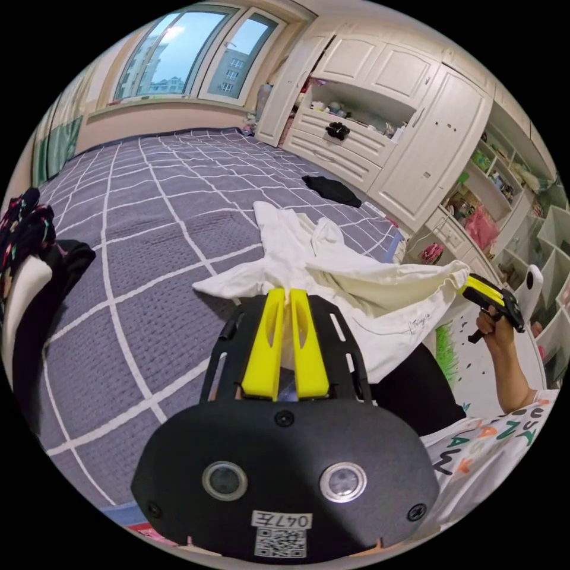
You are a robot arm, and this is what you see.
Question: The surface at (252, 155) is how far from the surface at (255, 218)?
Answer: Around 1.22 metres.

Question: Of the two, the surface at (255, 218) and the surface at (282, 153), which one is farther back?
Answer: The surface at (282, 153).

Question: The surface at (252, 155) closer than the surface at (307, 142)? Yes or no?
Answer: Yes.

